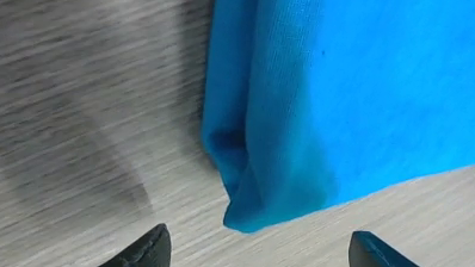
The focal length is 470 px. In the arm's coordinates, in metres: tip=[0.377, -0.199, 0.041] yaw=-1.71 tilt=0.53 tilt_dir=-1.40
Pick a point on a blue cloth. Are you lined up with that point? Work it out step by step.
Blue cloth: at (406, 33)
Spot straight below the gripper: (260, 231)
Offset right in the image: about 0.053 m
Offset up in the image: about 0.052 m
Image right, in the arm's axes = (cos(yaw), sin(yaw)) = (cos(-1.71), sin(-1.71)) = (-0.139, -0.990)
Image up, in the arm's axes = (-sin(yaw), cos(yaw)) = (0.990, -0.139)
Move = offset right * image right + offset up * image up = 0.053 * (-0.139, -0.990) + 0.052 * (0.990, -0.139) = (0.044, -0.060) m
New position = tip + move = (0.377, -0.199) + (0.044, -0.060) = (0.421, -0.259) m
Distance to move = sqrt(0.044^2 + (-0.060)^2) = 0.074 m
Lined up (within 0.02 m)? 0.074 >= 0.02, so no
